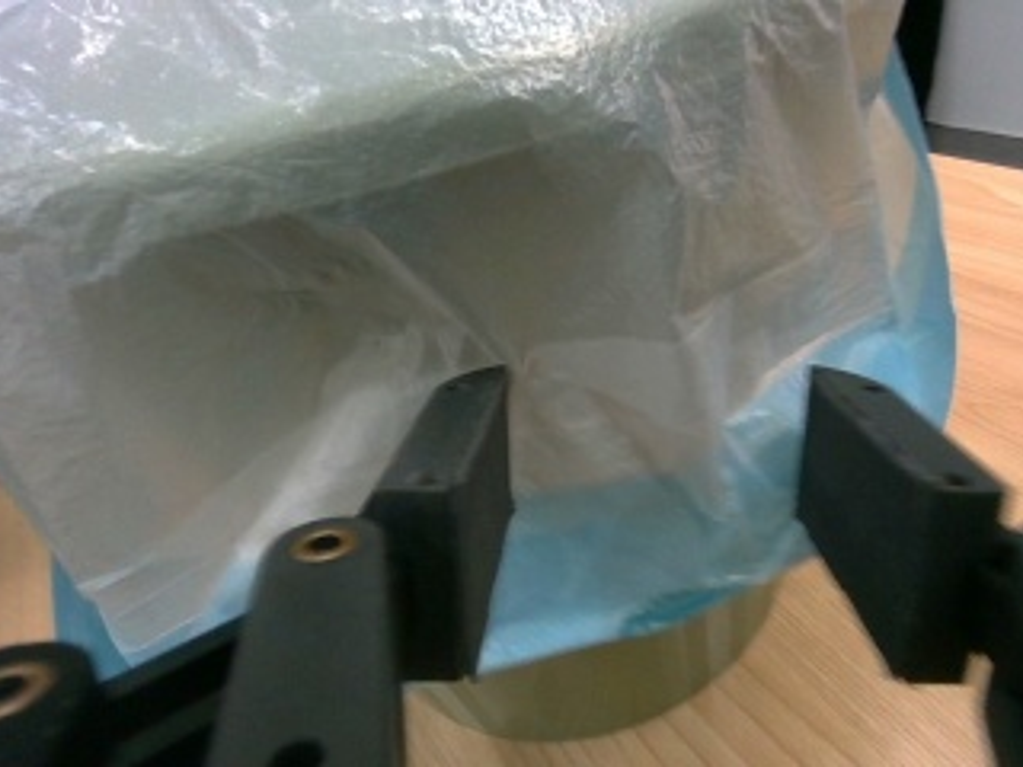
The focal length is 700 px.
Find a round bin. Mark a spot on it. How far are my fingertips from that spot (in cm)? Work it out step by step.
Where the fingertips would meet: pixel (651, 422), depth ~ 11.2 cm
Round bin: pixel (624, 682), depth ~ 19.7 cm
Ahead = object depth - fingertip depth = 19.7 - 11.2 = 8.5 cm
Right of the fingertips ~ -0.1 cm
Down from the fingertips ~ 7.9 cm
Straight-line distance = sqrt(ahead**2 + right**2 + down**2) = sqrt(8.5**2 + (-0.1)**2 + 7.9**2) = 11.6 cm
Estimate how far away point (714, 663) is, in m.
0.21
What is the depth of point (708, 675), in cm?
21.6
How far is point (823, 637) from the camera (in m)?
0.22
